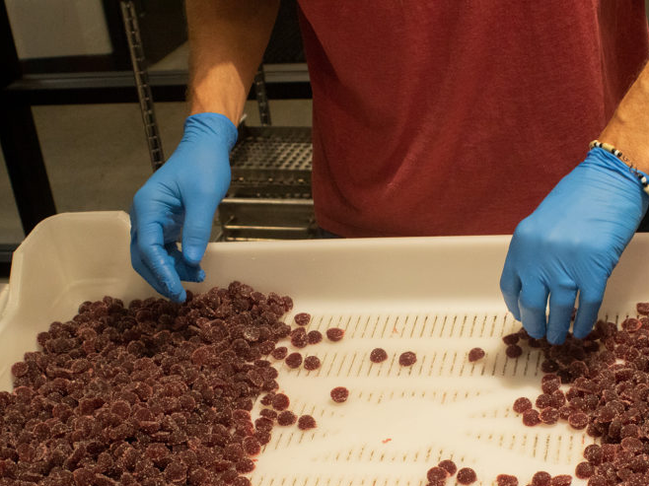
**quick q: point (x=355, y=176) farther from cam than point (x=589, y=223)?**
yes

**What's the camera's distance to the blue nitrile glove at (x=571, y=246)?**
43.7 in

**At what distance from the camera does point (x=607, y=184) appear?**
44.5 in

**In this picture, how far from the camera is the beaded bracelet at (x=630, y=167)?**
44.9 in

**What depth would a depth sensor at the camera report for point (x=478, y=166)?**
50.0 in

